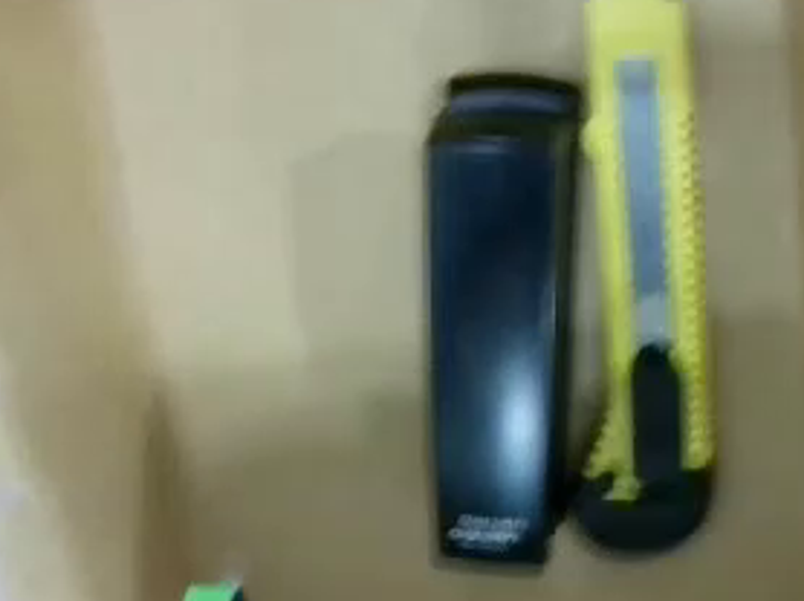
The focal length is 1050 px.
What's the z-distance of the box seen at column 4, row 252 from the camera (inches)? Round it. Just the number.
9

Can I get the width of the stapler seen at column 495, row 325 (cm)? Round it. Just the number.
3

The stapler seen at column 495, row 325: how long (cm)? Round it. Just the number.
12

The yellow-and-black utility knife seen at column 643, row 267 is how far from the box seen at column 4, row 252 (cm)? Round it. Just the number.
15

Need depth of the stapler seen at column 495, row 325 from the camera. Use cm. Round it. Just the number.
23

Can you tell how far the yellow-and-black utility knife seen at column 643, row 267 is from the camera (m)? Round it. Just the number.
0.25

